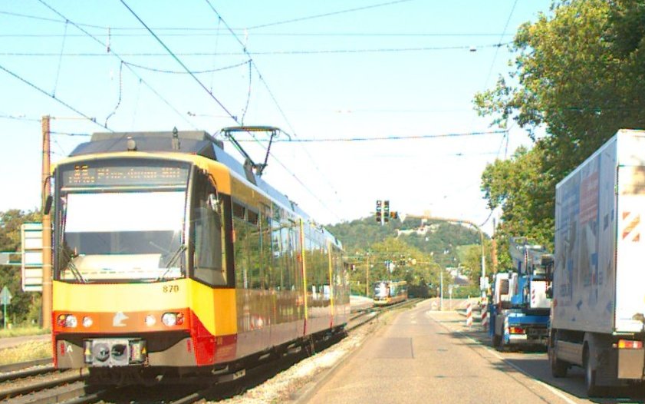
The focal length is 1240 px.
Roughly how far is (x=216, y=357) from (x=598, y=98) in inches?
1183

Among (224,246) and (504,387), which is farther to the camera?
(504,387)

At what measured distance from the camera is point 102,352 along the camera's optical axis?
16.4 m

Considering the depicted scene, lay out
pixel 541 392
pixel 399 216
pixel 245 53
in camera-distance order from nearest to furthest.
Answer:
pixel 541 392, pixel 245 53, pixel 399 216

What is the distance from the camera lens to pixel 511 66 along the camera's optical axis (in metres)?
61.6

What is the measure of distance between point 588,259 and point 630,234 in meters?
2.86

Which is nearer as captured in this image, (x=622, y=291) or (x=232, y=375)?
(x=622, y=291)

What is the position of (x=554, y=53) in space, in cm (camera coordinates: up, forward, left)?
(518, 4520, -849)

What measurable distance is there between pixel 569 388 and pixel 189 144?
24.8ft

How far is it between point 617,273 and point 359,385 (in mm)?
5882

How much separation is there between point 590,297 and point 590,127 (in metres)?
26.9

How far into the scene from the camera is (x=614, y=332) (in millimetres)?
19486

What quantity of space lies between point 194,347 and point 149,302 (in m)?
0.86

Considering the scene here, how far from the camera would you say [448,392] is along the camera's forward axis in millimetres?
19923

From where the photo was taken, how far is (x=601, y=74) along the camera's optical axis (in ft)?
155

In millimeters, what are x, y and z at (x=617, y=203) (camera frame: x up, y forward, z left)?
(-9, 17278, -4155)

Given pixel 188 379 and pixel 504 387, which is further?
pixel 504 387

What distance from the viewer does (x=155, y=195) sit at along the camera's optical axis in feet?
57.7

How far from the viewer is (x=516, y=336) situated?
36.5 metres

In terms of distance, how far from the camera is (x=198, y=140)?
1886cm

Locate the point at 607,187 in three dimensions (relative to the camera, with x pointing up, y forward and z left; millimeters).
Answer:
(219, 18087, -4217)

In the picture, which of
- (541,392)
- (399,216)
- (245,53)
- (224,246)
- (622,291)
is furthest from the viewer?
(399,216)

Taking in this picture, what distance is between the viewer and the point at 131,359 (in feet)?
54.5
